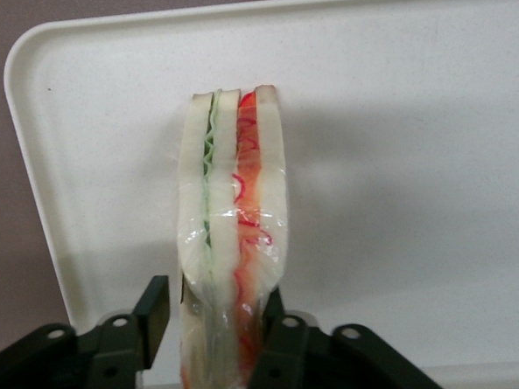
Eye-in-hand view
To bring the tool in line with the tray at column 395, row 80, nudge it right.
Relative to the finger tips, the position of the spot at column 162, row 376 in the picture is lower.
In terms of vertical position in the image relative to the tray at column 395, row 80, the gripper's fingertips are further down.
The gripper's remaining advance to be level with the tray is 4 centimetres.
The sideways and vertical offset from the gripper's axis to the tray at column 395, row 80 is 10 centimetres to the right and 10 centimetres up.
